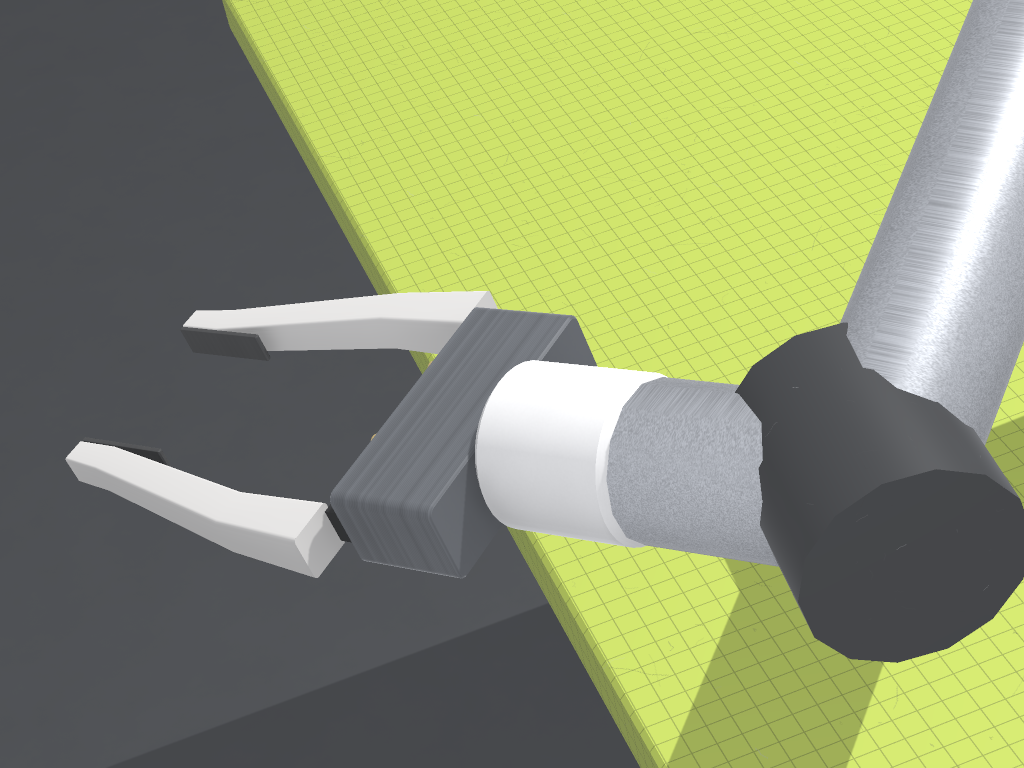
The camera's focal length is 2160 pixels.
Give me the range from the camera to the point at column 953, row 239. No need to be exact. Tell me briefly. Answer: 23 inches, roughly.
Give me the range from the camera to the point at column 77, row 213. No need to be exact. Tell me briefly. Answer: 94 inches, roughly.
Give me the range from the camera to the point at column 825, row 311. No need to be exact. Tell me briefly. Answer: 36 inches, roughly.
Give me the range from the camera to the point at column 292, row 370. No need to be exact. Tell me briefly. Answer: 82 inches, roughly.
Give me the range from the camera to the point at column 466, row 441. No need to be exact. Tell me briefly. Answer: 25 inches, roughly.
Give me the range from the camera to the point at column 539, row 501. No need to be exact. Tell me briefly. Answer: 25 inches, roughly.
